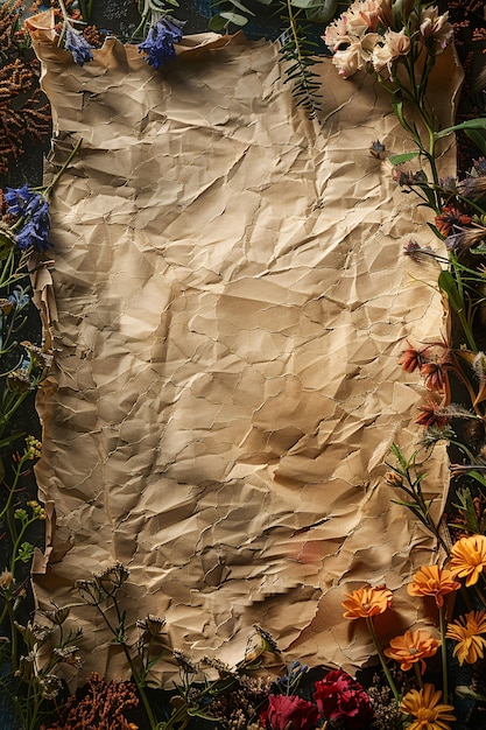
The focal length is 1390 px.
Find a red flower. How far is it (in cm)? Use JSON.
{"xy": [343, 700], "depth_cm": 96.5}
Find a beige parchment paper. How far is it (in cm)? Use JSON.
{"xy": [232, 346], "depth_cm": 103.3}
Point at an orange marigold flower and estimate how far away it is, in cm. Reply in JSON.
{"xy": [411, 648], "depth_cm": 97.9}
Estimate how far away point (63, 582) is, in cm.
101.5
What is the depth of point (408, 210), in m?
1.036
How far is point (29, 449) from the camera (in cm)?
102.0
